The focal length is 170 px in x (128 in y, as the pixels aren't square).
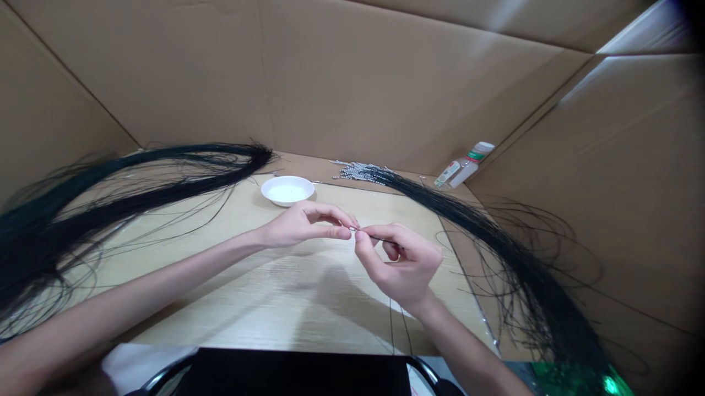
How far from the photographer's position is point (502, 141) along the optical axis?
20.42 inches

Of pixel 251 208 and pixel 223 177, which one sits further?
pixel 223 177

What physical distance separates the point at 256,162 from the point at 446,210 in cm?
59.3

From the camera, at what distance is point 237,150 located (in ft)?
1.789

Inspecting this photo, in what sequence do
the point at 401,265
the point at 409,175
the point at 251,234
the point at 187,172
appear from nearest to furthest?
the point at 401,265 → the point at 251,234 → the point at 187,172 → the point at 409,175

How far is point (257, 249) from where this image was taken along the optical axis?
0.212 meters

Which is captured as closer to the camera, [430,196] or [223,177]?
[223,177]

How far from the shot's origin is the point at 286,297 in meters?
0.267

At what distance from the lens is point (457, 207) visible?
0.519m

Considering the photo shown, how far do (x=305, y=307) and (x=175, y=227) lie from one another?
308 millimetres

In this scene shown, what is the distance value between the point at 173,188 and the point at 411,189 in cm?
62.6

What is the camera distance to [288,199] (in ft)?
1.285

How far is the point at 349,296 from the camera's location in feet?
0.905

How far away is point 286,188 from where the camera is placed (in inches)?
15.78

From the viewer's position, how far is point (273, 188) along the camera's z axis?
393 millimetres

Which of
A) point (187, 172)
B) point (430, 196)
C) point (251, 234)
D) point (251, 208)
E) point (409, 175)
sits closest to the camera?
point (251, 234)

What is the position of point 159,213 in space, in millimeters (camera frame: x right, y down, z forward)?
(-376, 43, 350)

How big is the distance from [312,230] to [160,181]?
453 millimetres

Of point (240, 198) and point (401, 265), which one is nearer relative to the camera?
point (401, 265)

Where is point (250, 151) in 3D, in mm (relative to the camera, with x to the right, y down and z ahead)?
(-301, -194, 551)

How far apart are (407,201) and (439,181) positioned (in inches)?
6.93

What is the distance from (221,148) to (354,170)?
0.425 metres

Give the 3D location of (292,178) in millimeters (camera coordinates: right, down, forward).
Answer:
(-127, -59, 417)
